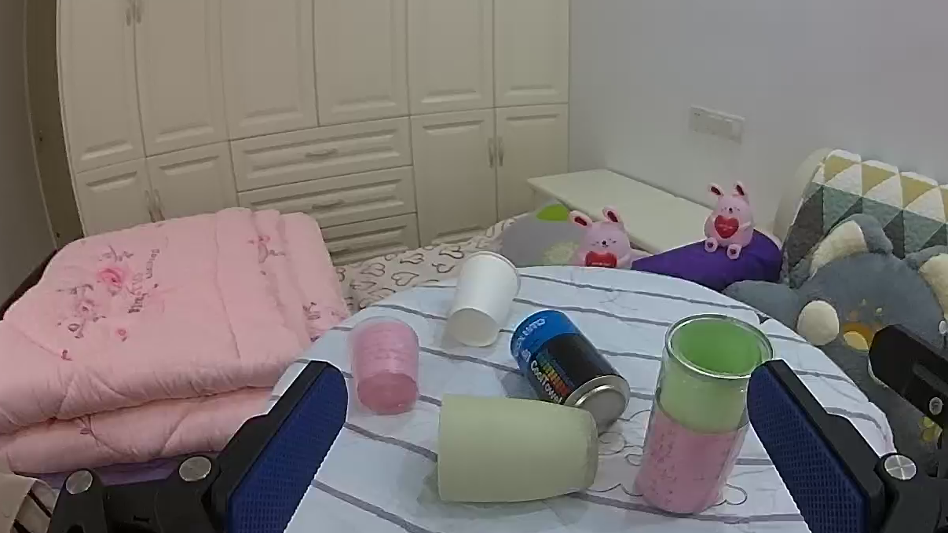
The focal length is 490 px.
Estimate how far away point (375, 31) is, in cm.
179.2
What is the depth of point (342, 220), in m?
1.957
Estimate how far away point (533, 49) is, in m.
2.148
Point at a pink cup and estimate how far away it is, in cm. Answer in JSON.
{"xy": [382, 344], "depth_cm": 38.7}
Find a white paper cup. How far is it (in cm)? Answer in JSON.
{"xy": [486, 290], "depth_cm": 48.8}
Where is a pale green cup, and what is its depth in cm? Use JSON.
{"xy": [713, 354], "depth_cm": 28.1}
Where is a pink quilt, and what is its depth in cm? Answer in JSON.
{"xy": [151, 340], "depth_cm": 66.8}
